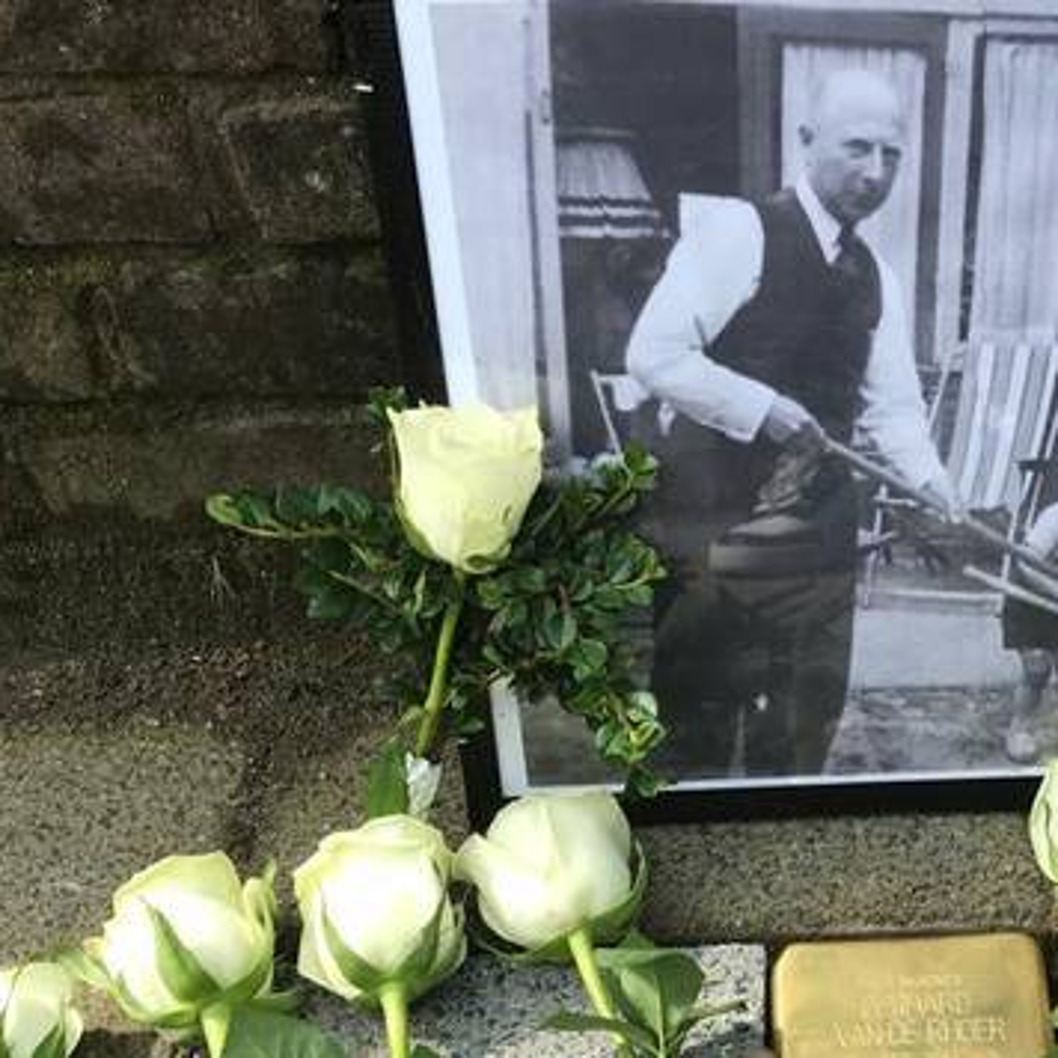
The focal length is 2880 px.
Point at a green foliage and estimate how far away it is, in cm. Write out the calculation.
Position in the image: (515, 601)
Edges: (206, 506), (634, 649)
Apparent size = √((634 - 206)² + (649 - 506)²) = 451 px
Actual size ≈ 16.5 cm
Distance from the camera = focal length · actual size / apparent size = 2880 · 16.5 / 451 = 105.4 cm
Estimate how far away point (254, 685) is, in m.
1.22
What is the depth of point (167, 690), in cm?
121.2
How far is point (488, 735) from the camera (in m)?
1.10
